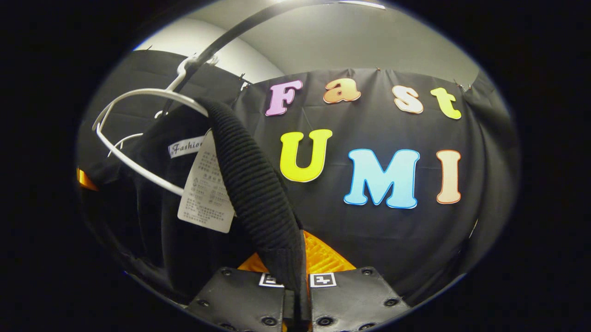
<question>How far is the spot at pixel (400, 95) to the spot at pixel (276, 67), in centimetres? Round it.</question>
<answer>257 centimetres</answer>
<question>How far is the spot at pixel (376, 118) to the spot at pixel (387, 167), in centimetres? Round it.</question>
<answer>29 centimetres</answer>
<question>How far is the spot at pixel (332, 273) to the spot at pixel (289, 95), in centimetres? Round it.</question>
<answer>106 centimetres</answer>
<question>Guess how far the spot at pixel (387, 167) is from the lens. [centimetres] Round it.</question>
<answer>The camera is 57 centimetres from the spot at pixel (387, 167).</answer>
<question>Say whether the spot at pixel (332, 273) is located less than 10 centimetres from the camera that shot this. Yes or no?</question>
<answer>Yes</answer>
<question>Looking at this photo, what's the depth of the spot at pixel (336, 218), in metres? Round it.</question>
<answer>It's 0.62 metres away.</answer>
